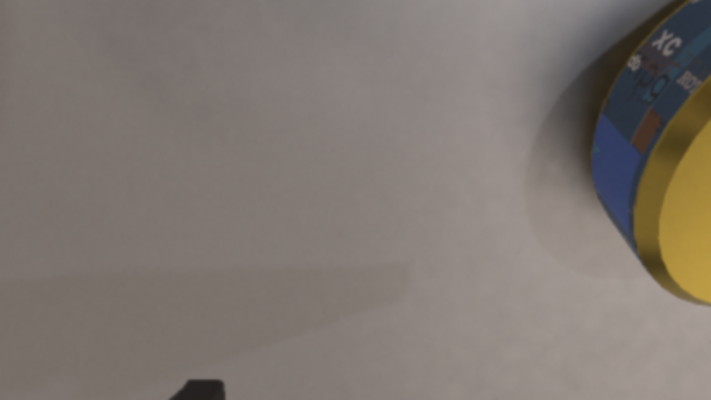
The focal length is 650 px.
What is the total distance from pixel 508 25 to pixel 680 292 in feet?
0.264

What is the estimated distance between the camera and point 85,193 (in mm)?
165

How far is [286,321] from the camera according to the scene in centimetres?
19.5

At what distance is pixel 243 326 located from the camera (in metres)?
0.194

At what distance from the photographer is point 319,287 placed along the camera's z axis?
0.619 ft

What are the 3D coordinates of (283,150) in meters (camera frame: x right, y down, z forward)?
(-0.017, -0.012, 0.163)

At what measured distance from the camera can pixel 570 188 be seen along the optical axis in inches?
7.01

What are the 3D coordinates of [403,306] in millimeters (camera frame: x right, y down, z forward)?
(15, 32, 196)

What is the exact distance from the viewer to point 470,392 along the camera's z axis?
22.3 cm

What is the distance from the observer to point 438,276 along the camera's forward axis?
0.191 metres

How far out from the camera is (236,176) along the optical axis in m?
0.166

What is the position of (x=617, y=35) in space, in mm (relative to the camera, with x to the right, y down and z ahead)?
(64, -40, 154)

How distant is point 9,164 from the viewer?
0.520 feet
